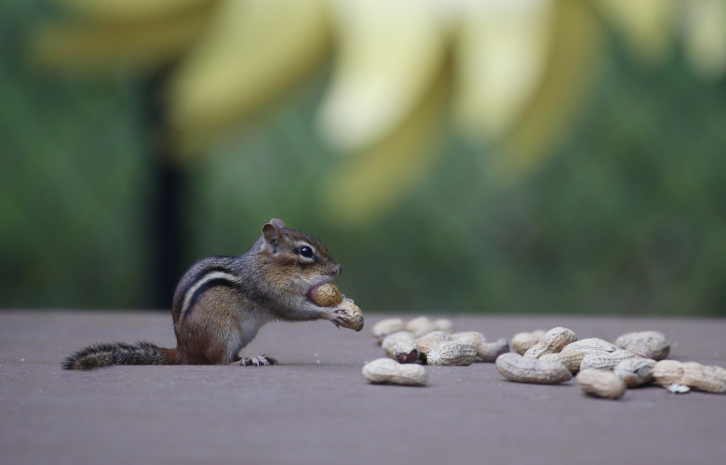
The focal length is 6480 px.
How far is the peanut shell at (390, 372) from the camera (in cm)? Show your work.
Endpoints: (361, 369), (427, 373)
Physical size ≈ 3.7 cm
Apparent size = √((427 − 361)² + (373 − 369)²) = 66 px
Depth = focal length × physical size ÷ apparent size = 6480 × 3.7 ÷ 66 = 363.3 cm
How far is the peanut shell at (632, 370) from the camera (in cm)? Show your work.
Endpoints: (612, 370), (653, 370)
Physical size ≈ 2.3 cm
Apparent size = 653 − 612 = 41 px
Depth = focal length × physical size ÷ apparent size = 6480 × 2.3 ÷ 41 = 363.5 cm
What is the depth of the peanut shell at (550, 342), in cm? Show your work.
Endpoints: (528, 357), (570, 329)
Physical size ≈ 2.9 cm
Apparent size = √((570 − 528)² + (357 − 329)²) = 50 px
Depth = focal length × physical size ÷ apparent size = 6480 × 2.9 ÷ 50 = 375.8 cm
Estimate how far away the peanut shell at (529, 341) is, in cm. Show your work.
Endpoints: (512, 351), (540, 329)
Physical size ≈ 2.1 cm
Apparent size = √((540 − 512)² + (351 − 329)²) = 36 px
Depth = focal length × physical size ÷ apparent size = 6480 × 2.1 ÷ 36 = 378.0 cm
